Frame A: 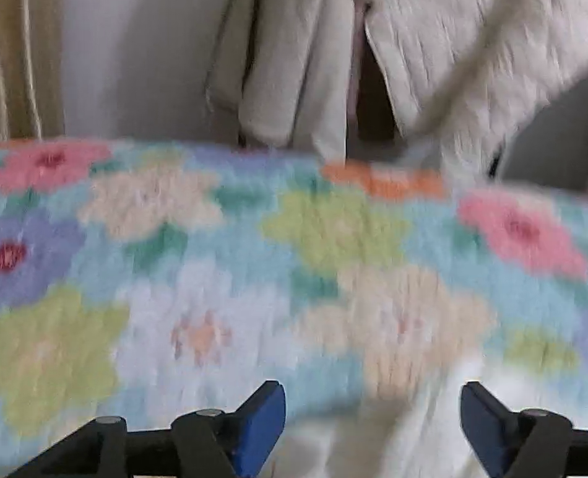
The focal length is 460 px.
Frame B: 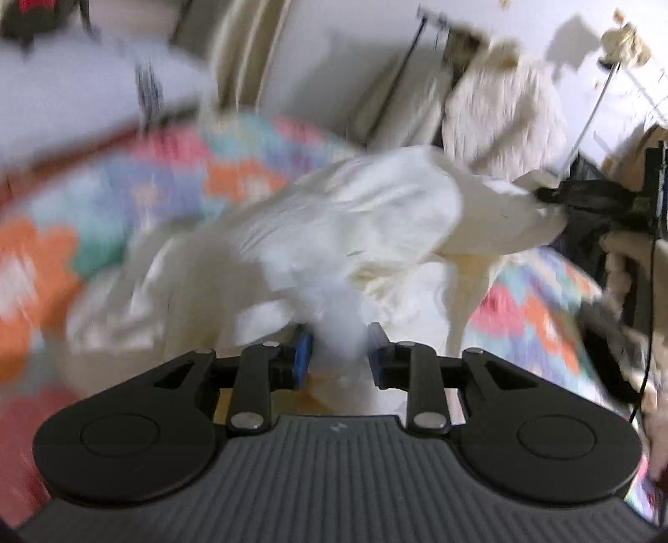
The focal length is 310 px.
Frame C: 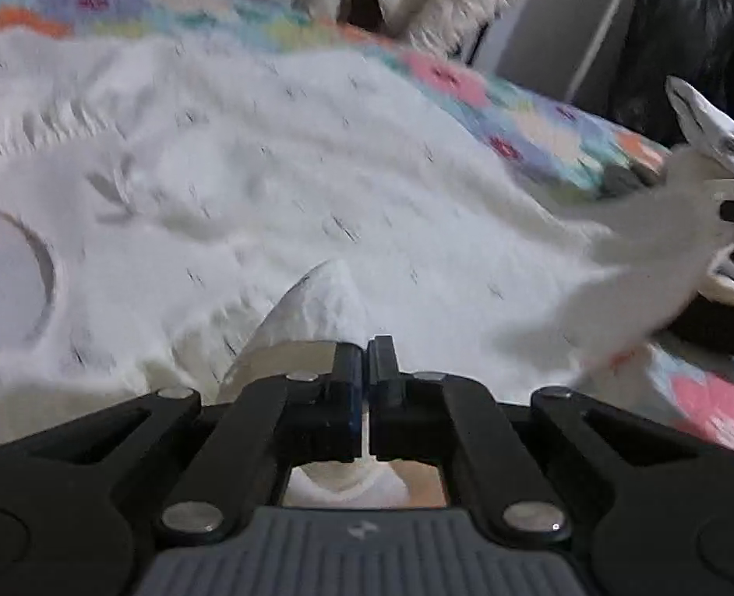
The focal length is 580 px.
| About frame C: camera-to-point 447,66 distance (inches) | 34 |
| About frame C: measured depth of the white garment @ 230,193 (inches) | 16 |
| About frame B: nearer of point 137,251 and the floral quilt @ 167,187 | point 137,251 |
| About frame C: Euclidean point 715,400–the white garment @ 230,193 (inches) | 17 |
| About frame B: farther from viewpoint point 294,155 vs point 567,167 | point 567,167 |
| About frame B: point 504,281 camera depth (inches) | 20 |
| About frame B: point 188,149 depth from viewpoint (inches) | 18 |
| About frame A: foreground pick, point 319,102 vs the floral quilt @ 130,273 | floral quilt @ 130,273 |
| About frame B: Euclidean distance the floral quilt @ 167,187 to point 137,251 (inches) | 5 |
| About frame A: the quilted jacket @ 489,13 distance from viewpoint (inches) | 25 |
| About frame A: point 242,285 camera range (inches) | 13 |
